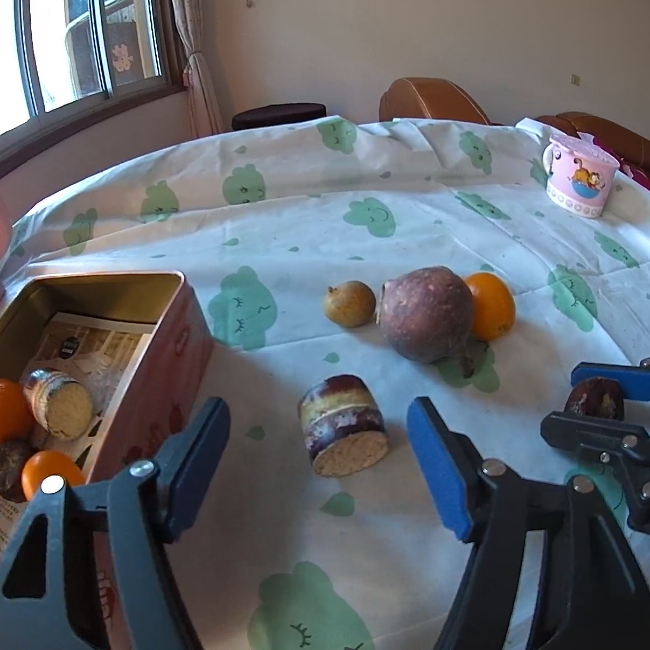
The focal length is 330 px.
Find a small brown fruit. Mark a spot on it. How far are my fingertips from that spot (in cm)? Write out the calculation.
Where the fingertips would meet: at (316, 404), depth ≈ 13.1 cm
Small brown fruit: at (349, 303), depth ≈ 17.5 cm
Ahead = object depth − fingertip depth = 17.5 − 13.1 = 4.4 cm
Right of the fingertips ≈ 1.7 cm
Down from the fingertips ≈ -4.3 cm
Straight-line distance = √(ahead² + right² + down²) = √(4.4² + 1.7² + (-4.3)²) = 6.4 cm
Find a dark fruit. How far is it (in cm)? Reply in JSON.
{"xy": [594, 396], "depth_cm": 11.1}
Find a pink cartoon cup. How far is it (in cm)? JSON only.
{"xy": [582, 169], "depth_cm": 25.7}
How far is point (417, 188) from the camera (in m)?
0.318
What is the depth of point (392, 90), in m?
1.375
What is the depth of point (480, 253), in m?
0.232
